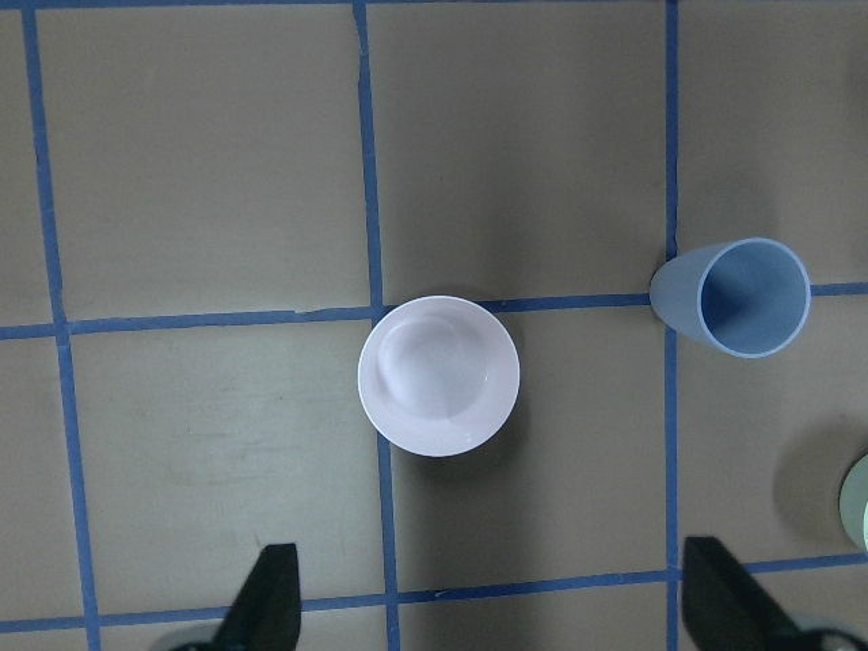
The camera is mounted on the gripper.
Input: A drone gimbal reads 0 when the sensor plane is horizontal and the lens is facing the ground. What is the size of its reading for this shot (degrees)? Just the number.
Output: 7
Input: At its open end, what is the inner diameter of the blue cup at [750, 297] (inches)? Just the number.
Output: 2.8
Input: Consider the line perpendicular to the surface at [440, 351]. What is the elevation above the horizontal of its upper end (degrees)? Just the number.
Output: 88
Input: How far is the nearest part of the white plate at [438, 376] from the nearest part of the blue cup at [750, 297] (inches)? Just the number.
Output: 4.4
